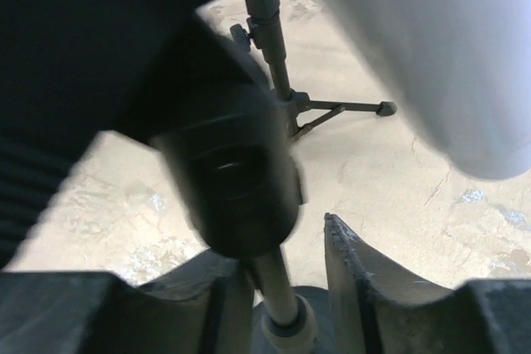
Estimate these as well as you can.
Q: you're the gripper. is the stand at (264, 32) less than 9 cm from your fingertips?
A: No
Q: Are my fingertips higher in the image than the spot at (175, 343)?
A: Yes
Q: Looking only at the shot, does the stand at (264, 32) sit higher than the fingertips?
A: Yes
